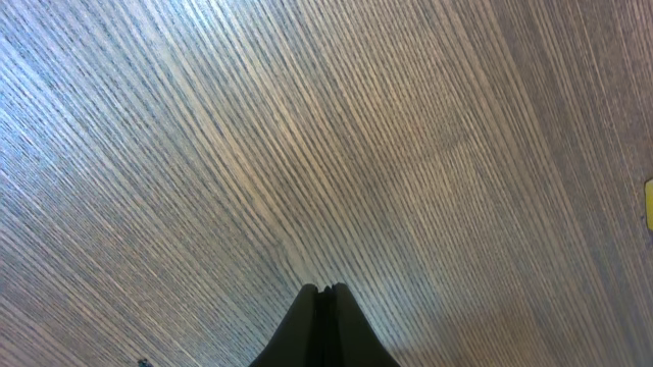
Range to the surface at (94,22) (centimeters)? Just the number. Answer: 11.2
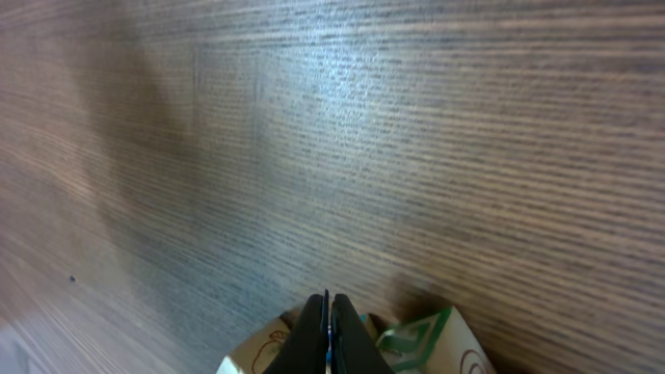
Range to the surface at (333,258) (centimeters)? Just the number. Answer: 12.2
